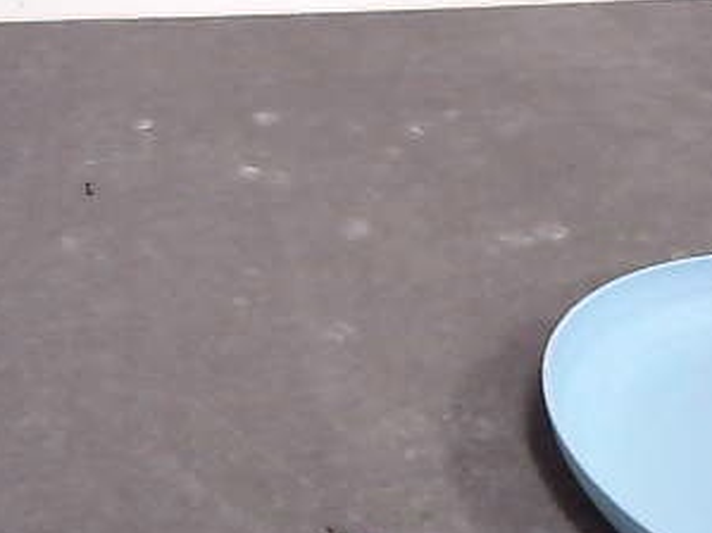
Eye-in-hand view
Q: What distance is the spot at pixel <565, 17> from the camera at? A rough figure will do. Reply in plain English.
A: The camera sees the spot at pixel <565, 17> at a depth of 77 centimeters.
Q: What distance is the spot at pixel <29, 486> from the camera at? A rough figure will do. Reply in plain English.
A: The camera sees the spot at pixel <29, 486> at a depth of 32 centimeters.
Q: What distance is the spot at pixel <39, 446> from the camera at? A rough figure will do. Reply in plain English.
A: The camera sees the spot at pixel <39, 446> at a depth of 33 centimeters.
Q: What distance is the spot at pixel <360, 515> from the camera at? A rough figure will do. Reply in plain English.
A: The camera sees the spot at pixel <360, 515> at a depth of 31 centimeters.
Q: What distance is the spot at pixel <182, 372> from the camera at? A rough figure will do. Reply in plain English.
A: The camera sees the spot at pixel <182, 372> at a depth of 37 centimeters.
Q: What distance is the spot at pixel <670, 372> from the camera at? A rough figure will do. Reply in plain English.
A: The camera sees the spot at pixel <670, 372> at a depth of 37 centimeters.
